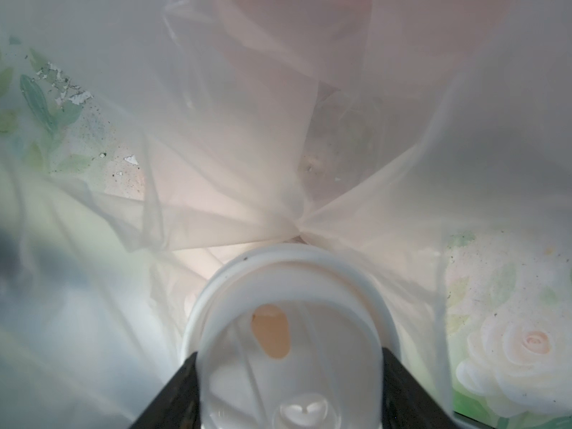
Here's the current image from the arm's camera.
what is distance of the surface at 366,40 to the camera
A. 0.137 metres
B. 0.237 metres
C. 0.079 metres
B

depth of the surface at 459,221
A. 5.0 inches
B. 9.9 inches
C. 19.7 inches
B

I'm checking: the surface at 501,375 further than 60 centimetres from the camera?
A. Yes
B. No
B

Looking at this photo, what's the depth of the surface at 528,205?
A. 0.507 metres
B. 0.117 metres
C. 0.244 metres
C

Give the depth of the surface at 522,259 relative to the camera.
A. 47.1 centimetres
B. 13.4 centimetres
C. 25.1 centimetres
C

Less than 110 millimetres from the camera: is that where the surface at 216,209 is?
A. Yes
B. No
B

